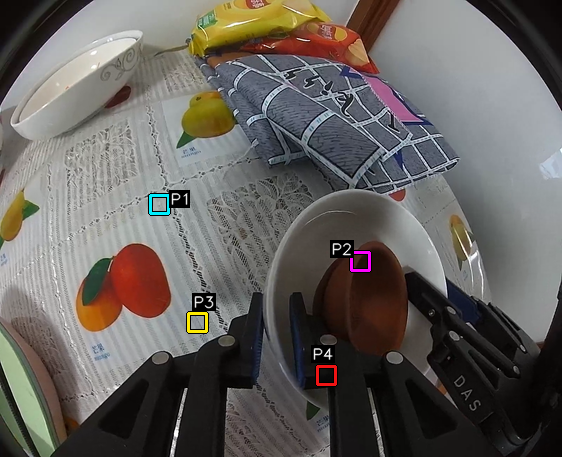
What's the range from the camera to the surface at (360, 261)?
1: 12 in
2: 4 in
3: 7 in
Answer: 2
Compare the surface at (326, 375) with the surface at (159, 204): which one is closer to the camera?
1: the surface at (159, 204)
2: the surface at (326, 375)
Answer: 2
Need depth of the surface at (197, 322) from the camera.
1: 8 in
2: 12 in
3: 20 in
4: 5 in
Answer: 4
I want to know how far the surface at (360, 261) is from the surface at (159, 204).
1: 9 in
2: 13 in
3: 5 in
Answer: 3
